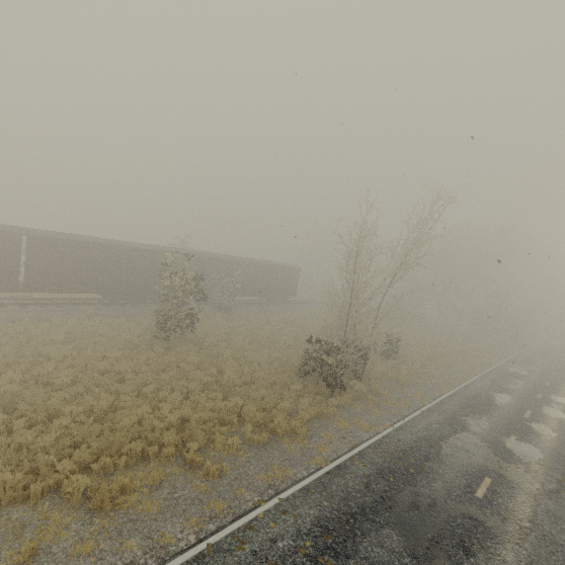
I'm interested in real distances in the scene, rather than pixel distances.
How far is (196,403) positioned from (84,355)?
627cm

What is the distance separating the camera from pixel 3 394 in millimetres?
11053

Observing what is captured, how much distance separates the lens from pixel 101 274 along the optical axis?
22895 mm

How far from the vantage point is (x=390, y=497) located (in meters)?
9.40

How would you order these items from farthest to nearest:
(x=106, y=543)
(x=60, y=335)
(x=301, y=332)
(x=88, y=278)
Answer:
(x=301, y=332) > (x=88, y=278) > (x=60, y=335) > (x=106, y=543)

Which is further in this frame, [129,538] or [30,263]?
[30,263]

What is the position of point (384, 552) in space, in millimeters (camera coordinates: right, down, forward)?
(2382, 6378, 7469)

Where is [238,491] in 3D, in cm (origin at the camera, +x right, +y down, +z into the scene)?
(-125, 590, 884)

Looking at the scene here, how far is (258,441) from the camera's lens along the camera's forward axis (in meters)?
11.2

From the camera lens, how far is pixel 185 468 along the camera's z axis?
30.8 ft

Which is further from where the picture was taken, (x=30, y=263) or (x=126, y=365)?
(x=30, y=263)

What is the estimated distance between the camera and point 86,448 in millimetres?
9696

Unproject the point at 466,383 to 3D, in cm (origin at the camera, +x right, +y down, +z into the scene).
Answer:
(1245, 694, 2221)

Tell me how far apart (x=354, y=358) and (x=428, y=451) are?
634 centimetres

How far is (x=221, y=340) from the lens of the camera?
22.0 meters

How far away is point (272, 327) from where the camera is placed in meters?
27.9

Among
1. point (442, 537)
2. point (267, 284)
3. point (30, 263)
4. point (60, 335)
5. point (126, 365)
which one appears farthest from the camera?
point (267, 284)

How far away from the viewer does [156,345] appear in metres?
17.8

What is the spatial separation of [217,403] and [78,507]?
19.4ft

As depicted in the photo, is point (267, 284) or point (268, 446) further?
point (267, 284)
